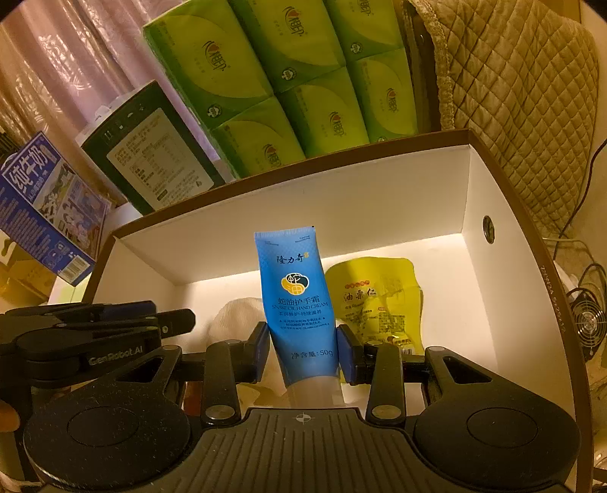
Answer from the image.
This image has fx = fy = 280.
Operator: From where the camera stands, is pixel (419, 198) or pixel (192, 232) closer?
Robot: Pixel (419, 198)
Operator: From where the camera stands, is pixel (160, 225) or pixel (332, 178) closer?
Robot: Pixel (332, 178)
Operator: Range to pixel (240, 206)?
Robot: 220 mm
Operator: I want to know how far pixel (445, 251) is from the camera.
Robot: 239 mm
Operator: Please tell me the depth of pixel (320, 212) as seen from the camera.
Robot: 225 mm
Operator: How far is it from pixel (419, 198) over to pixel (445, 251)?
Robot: 65 mm
